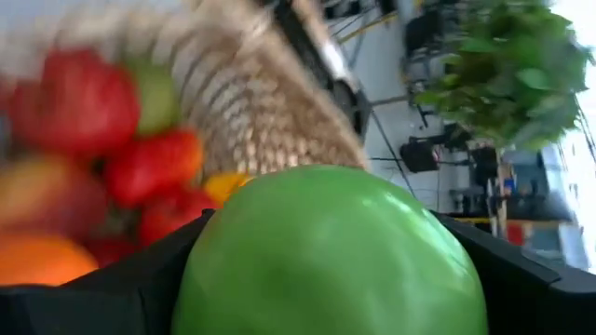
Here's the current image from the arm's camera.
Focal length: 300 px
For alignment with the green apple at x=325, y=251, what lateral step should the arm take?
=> left by 0.4cm
